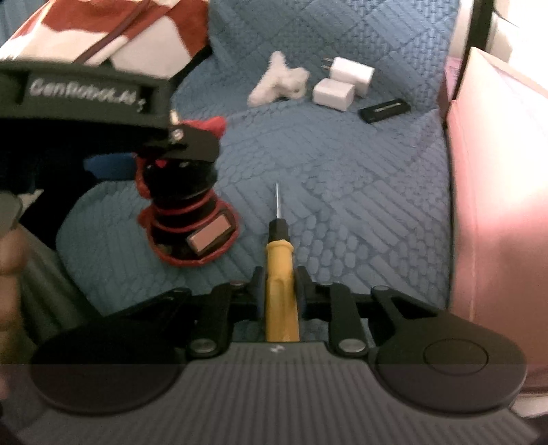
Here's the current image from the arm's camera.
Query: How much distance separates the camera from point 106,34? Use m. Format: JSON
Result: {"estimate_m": 0.20}
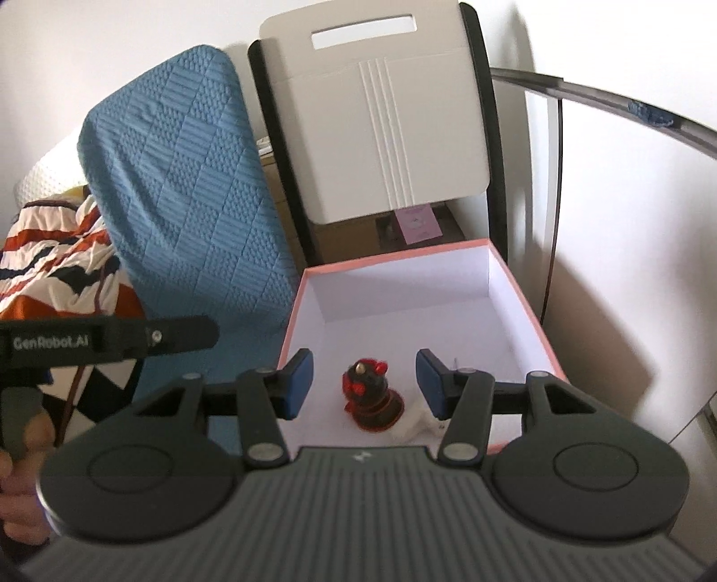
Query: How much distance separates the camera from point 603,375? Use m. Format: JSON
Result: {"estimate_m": 0.37}
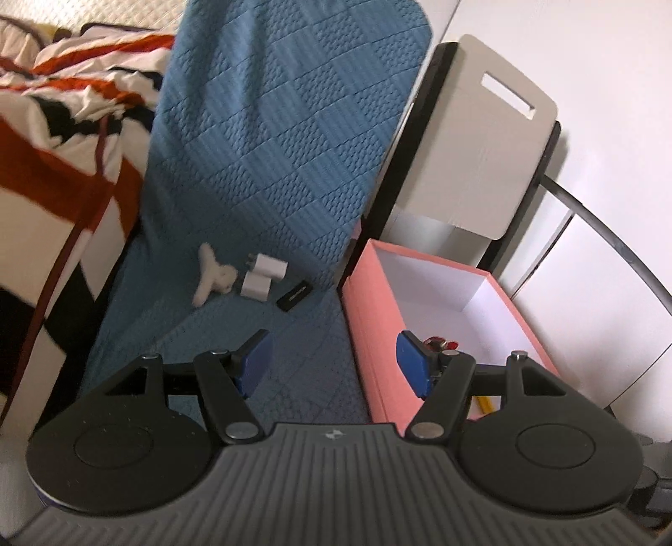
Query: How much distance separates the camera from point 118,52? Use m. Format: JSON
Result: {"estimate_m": 0.59}
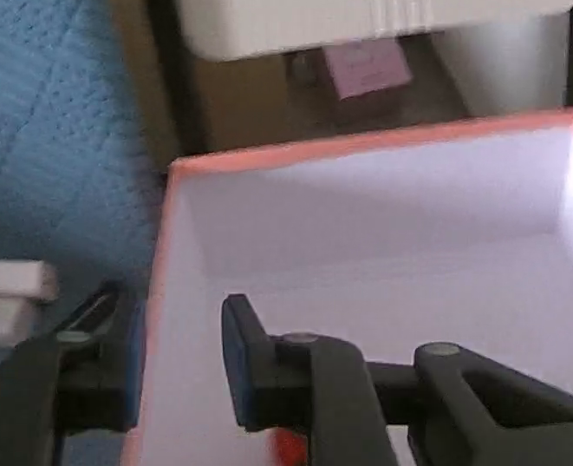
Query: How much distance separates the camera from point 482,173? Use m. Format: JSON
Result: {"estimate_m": 0.47}
